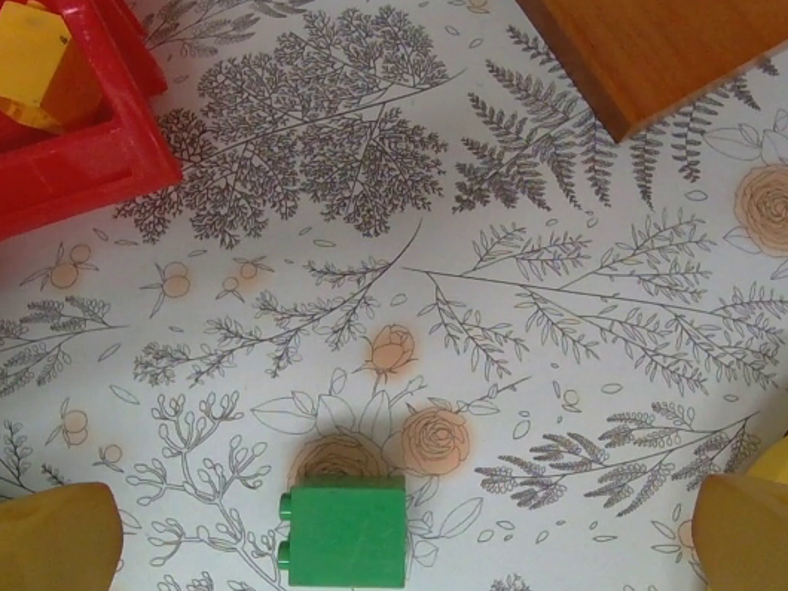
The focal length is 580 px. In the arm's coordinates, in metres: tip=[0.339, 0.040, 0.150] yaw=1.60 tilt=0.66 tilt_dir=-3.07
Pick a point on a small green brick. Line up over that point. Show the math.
Small green brick: at (348, 520)
Where the gripper would land: (415, 458)
Offset right in the image ≈ -0.023 m
Offset up in the image ≈ -0.017 m
Image right, in the arm's axes = (cos(yaw), sin(yaw)) = (cos(1.60), sin(1.60)) = (-0.029, 1.000)
Image up, in the arm's axes = (-sin(yaw), cos(yaw)) = (-1.000, -0.029)
Move = offset right · image right + offset up · image up = -0.023 · (-0.029, 1.000) + (-0.017) · (-1.000, -0.029) = (0.018, -0.023) m
New position = tip + move = (0.339, 0.040) + (0.018, -0.023) = (0.357, 0.017) m
Distance to move = √(0.018² + (-0.023)²) = 0.029 m
Already lined up (within 0.02 m)? 0.029 ≥ 0.02, so no
